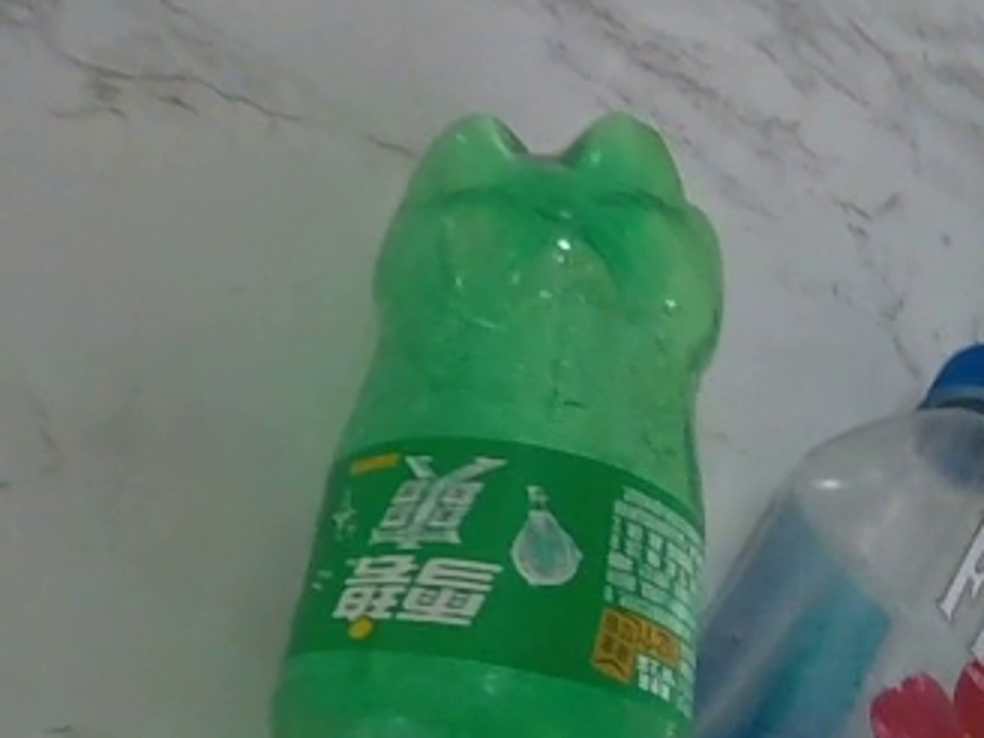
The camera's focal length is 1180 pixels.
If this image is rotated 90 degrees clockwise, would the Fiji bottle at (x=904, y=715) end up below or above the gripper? below
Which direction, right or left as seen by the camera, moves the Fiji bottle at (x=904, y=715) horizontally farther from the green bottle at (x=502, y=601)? right
